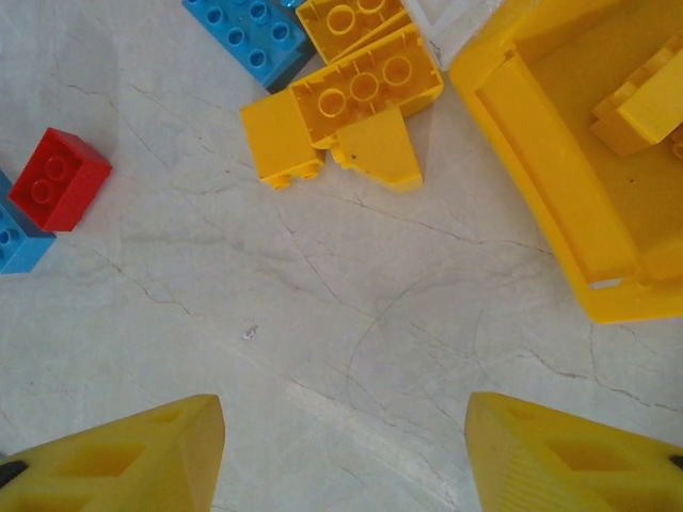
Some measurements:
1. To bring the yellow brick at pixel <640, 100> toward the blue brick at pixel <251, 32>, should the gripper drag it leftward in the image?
Yes.
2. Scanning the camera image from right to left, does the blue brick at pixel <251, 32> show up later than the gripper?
Yes.
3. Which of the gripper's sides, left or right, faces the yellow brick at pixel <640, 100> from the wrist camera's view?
Right.
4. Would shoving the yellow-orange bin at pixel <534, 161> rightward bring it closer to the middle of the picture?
No.
